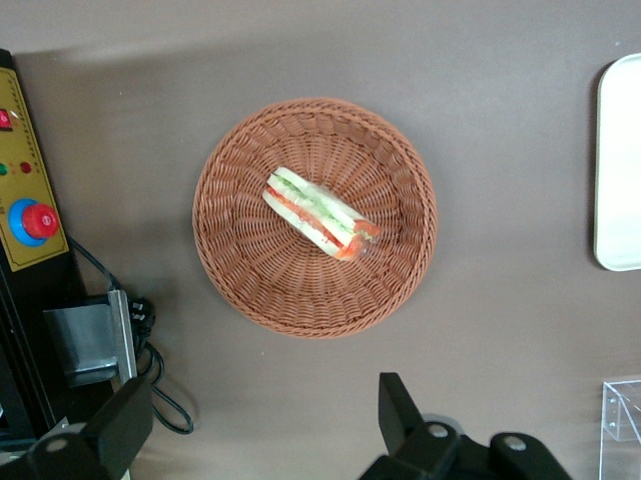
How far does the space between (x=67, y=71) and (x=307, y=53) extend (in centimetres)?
30.7

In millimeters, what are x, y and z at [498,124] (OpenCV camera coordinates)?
(219, -151, 485)

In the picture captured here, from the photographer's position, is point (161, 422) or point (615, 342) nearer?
point (615, 342)

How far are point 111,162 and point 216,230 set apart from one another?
0.174 metres

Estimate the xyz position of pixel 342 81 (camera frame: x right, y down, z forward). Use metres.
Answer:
(0.023, -0.203, 0.480)

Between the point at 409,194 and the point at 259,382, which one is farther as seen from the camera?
the point at 259,382

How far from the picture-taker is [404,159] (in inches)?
17.49

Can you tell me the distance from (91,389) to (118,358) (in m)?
0.111

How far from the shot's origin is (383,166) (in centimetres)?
48.9

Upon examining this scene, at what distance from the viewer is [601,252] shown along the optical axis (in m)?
0.513

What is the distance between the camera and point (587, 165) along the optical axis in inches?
19.36

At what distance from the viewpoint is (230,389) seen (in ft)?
1.943

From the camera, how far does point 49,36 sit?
48.2 centimetres

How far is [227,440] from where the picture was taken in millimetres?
615

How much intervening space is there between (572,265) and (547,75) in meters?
0.249

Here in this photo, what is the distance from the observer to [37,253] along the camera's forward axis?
1.542 feet

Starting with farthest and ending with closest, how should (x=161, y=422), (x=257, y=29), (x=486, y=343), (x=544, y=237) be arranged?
(x=161, y=422) > (x=486, y=343) > (x=544, y=237) > (x=257, y=29)

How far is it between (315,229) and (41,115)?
0.402 meters

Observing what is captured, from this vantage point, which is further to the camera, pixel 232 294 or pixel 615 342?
pixel 615 342

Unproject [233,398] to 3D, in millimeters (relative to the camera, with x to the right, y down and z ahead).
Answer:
(-138, 237, 596)

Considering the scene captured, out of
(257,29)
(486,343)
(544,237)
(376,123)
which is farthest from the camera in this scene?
(486,343)

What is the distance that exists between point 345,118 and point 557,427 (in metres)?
0.554

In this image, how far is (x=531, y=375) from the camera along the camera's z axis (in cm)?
56.6
